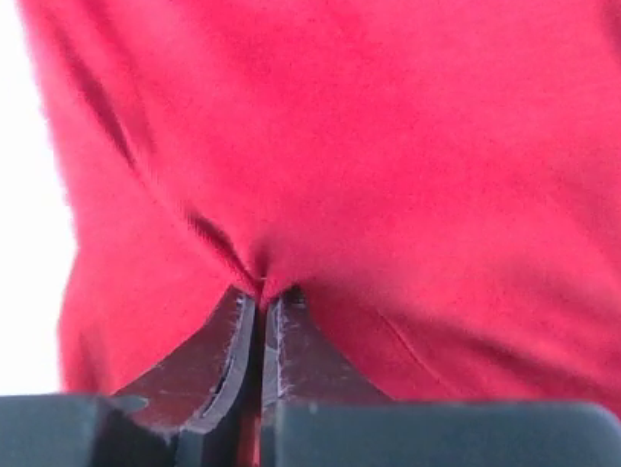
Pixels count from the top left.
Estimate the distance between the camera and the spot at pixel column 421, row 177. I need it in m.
Approximately 0.174 m.

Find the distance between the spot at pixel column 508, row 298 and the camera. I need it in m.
0.175 m from the camera.

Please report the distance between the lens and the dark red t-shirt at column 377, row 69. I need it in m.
Roughly 0.173 m from the viewpoint.

